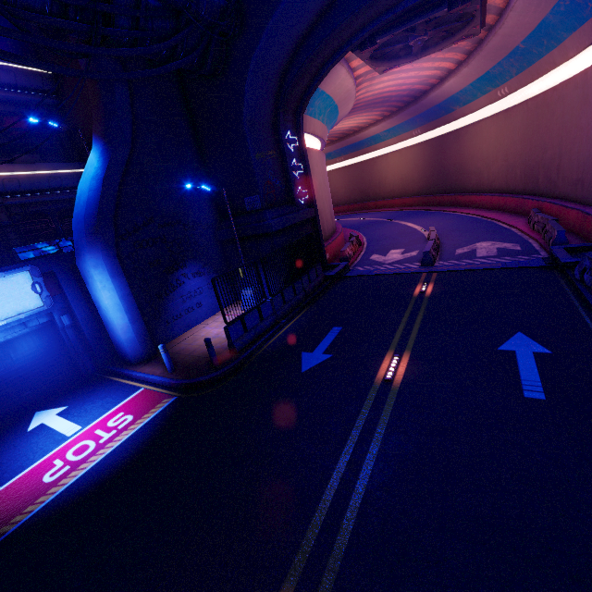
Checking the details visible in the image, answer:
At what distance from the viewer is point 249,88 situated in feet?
41.0

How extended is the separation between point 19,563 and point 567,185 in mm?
26048

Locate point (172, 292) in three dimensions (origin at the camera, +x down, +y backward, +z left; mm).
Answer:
(-144, -13211, 5511)

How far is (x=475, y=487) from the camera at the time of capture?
4848 millimetres

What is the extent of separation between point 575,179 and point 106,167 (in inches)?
892

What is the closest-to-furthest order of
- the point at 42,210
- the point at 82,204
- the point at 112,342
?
1. the point at 82,204
2. the point at 112,342
3. the point at 42,210

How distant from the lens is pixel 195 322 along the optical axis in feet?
46.8

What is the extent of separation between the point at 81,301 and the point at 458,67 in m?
29.5

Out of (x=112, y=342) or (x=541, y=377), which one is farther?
(x=112, y=342)

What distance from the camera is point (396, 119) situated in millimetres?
35625

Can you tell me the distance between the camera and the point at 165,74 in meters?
13.0

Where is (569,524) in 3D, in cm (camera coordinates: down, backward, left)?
(318, -412, -380)

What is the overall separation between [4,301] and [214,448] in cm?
870

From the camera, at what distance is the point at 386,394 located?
288 inches

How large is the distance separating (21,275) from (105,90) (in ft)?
23.8

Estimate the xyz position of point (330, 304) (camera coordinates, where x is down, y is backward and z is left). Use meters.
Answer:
(0.41, -13.65, -1.60)

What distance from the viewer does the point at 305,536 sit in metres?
4.70

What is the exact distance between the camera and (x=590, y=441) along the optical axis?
5145mm

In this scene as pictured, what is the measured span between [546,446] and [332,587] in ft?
14.2

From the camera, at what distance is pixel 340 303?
13492 millimetres

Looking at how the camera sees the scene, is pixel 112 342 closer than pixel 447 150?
Yes

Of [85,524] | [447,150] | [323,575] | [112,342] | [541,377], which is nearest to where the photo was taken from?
[323,575]

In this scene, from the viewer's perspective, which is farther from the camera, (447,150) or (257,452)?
(447,150)
